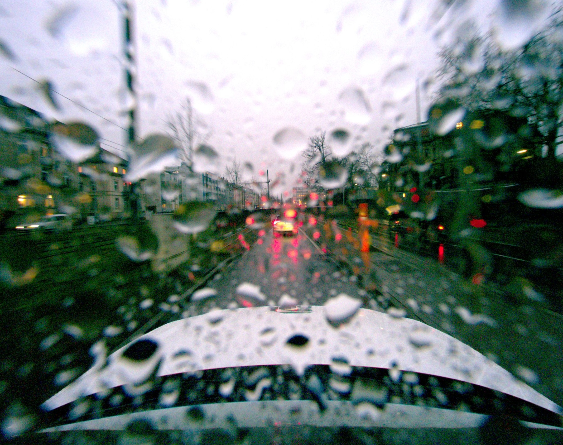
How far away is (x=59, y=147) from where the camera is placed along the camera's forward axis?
139 ft

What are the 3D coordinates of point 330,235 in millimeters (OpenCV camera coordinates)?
(2968, 749, 15522)

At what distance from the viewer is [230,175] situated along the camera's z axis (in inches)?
799

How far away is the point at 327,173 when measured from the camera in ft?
209

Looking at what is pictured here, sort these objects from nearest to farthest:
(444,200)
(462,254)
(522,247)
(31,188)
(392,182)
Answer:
1. (462,254)
2. (522,247)
3. (444,200)
4. (31,188)
5. (392,182)

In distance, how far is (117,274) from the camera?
6187 millimetres

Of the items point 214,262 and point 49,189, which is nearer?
point 214,262

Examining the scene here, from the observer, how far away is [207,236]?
43.2ft

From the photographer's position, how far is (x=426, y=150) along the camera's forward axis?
60.6 metres

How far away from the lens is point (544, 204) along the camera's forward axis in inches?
425

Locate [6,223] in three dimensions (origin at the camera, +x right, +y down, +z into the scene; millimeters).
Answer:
(-33112, 55, 31783)

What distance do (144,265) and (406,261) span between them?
22.3 feet

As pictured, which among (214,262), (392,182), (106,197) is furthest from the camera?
(106,197)

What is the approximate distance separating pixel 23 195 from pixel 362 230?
54.7m

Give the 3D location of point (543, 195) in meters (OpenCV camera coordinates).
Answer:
(11.43, -1.15, 10.80)

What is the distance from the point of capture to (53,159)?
39.4 meters

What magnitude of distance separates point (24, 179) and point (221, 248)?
43732 mm

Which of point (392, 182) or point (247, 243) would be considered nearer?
point (247, 243)

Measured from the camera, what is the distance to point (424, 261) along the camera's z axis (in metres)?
6.03

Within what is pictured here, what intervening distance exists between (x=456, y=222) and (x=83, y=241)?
21956 mm

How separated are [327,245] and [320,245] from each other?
329mm

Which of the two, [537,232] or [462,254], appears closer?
[462,254]

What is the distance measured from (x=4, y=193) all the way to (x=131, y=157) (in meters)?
42.4
